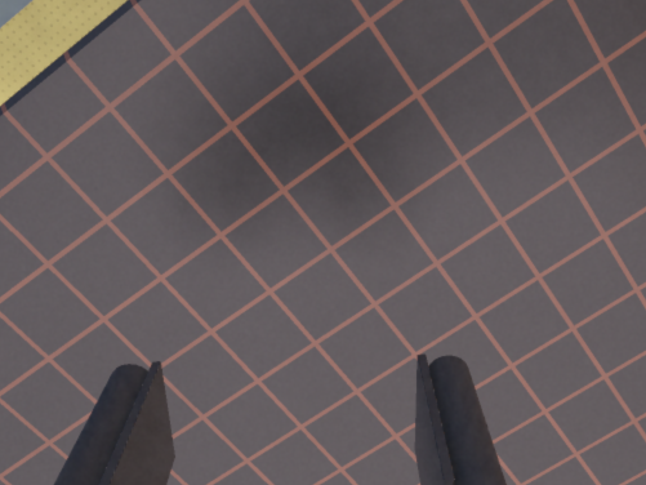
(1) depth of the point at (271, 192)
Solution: 18.2 cm
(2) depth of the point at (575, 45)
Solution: 17.0 cm
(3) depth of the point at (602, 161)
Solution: 18.1 cm
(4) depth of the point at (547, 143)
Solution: 17.9 cm
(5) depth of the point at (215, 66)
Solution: 17.0 cm
